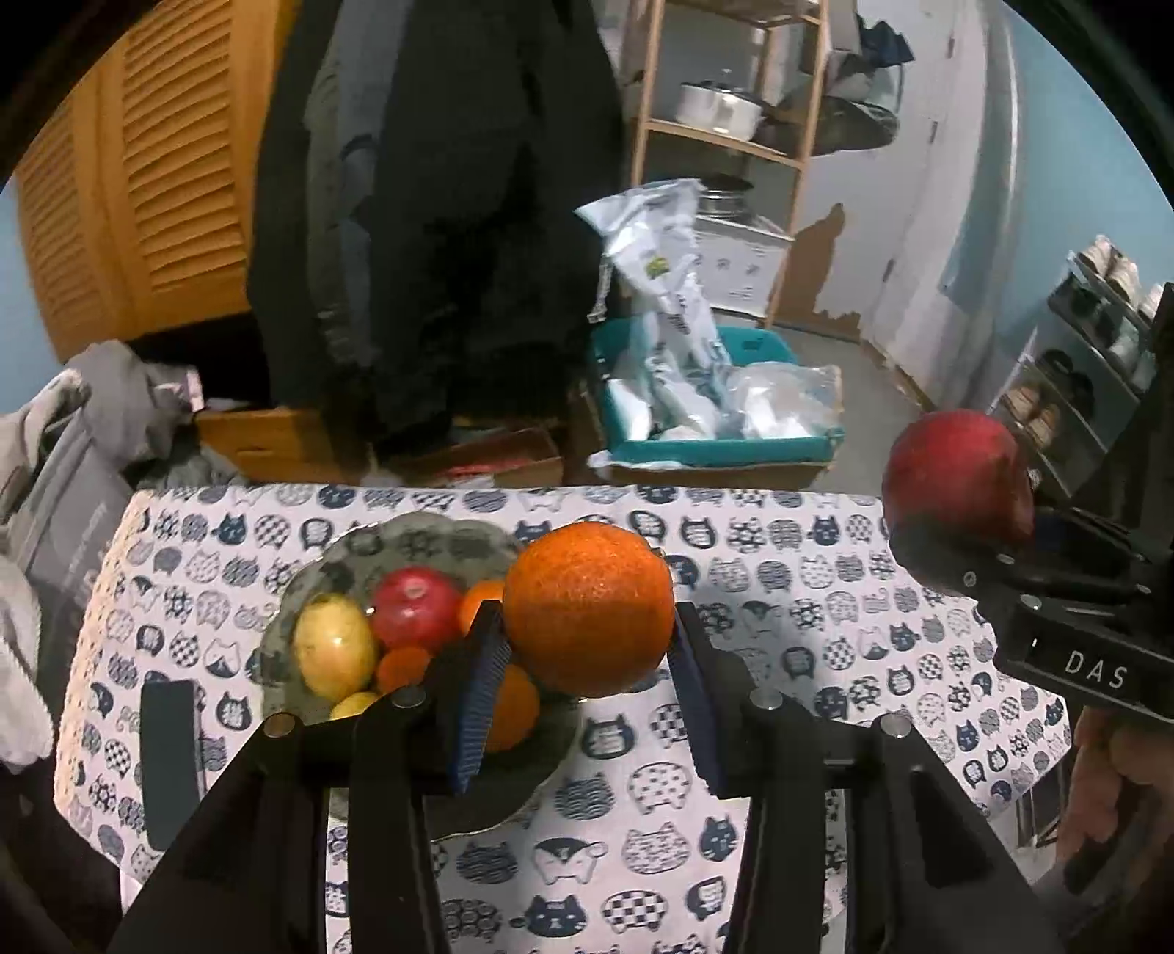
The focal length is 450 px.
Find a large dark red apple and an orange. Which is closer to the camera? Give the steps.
Large dark red apple: at (413, 601), depth ≈ 28.6 cm
Orange: at (588, 594), depth ≈ 10.0 cm
Comparison: 10.0 < 28.6
Answer: orange
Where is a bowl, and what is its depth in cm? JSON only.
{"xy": [475, 551], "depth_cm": 37.8}
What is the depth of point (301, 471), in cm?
75.7
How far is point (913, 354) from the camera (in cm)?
142.2
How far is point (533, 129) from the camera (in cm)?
38.4
